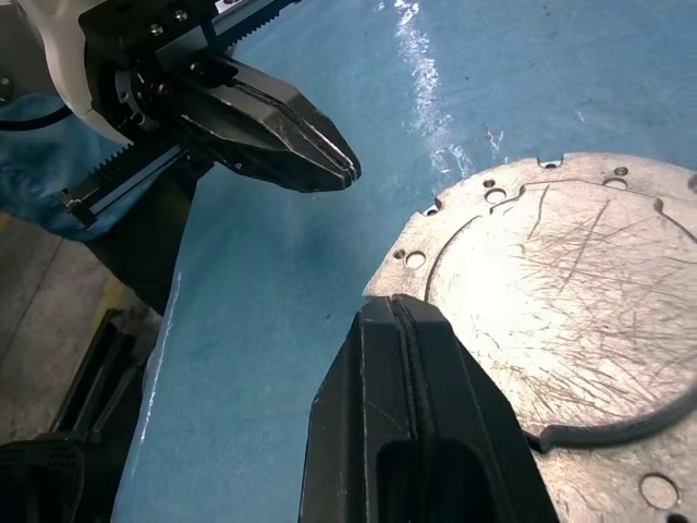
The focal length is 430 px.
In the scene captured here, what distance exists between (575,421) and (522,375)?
0.013 meters

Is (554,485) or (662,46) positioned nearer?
(554,485)

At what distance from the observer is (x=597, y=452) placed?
83 mm

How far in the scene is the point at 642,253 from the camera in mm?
99

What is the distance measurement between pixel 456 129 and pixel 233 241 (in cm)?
13.7

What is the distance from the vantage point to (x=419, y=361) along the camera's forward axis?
0.069 metres

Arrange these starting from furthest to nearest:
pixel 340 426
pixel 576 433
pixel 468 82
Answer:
1. pixel 468 82
2. pixel 576 433
3. pixel 340 426

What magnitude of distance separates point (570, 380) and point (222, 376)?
15.7cm

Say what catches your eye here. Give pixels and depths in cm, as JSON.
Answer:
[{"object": "scratched lid", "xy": [566, 316], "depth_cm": 9.7}]

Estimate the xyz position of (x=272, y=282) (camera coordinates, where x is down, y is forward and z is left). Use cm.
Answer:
(1.1, 21.9, 3.6)

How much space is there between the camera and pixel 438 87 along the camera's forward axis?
248 millimetres

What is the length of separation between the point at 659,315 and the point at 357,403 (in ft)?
0.226

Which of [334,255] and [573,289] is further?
[334,255]

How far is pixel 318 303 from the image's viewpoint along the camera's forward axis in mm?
201

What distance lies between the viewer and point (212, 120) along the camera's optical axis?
14.2 centimetres

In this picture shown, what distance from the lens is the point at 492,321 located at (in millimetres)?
103

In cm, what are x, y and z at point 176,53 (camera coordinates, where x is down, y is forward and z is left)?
(-7.0, 14.3, 5.6)

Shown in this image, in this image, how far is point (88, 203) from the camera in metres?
0.155
